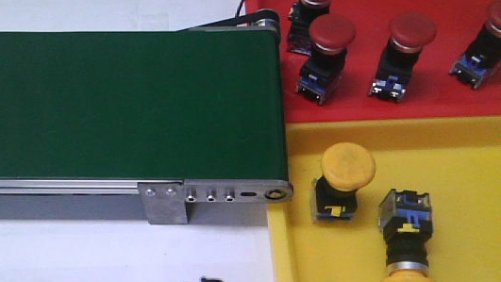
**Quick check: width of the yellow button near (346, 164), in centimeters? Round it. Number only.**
4

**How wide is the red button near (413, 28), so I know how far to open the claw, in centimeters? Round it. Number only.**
4

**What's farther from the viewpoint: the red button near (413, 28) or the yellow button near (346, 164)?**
red button

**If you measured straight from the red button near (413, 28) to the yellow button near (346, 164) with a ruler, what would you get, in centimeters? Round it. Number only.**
15

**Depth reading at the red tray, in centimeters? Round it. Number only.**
51

